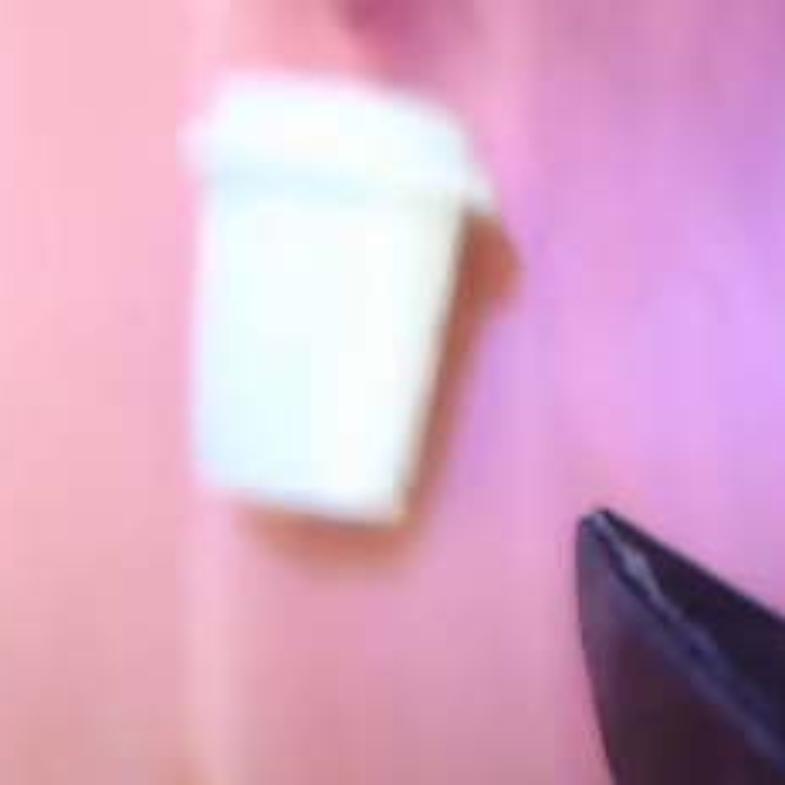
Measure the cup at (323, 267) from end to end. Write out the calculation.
True size ~ 5.6 cm
Edges: (283, 509), (354, 82)
Size in the image = sqrt((354 - 283)**2 + (509 - 82)**2) = 433 px
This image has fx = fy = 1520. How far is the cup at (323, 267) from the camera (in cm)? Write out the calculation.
Distance from the camera = focal length * true size / size in the image = 1520 * 5.6 / 433 = 19.7 cm
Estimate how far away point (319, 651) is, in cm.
18.2
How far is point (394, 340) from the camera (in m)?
0.188
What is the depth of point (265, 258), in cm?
19.9
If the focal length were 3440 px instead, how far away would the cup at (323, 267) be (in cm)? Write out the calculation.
Distance from the camera = focal length * true size / size in the image = 3440 * 5.6 / 433 = 44.5 cm
